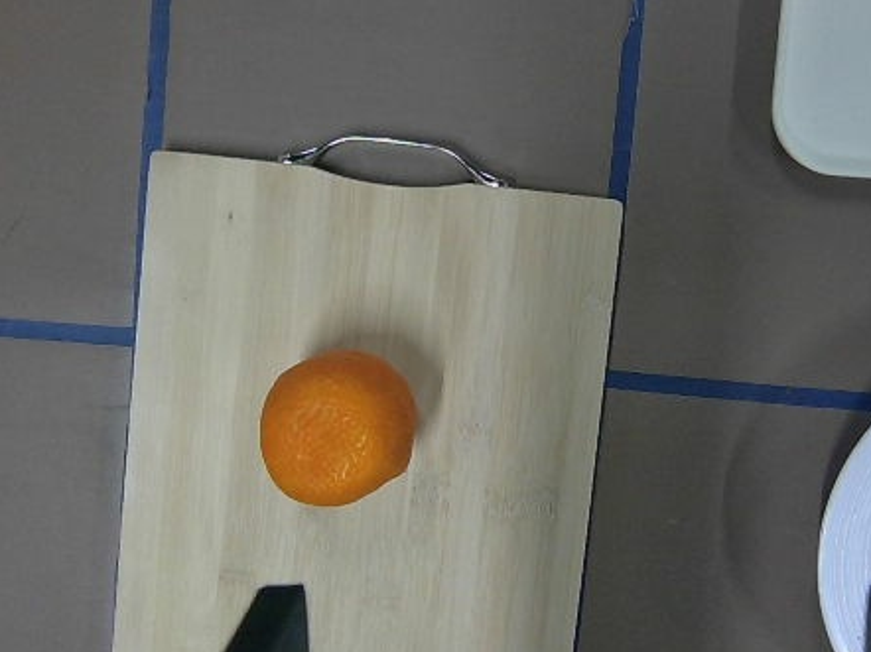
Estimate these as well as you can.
How wide is the orange seen at (x=337, y=410), so I know how far to open the claw, in mm?
about 69 millimeters
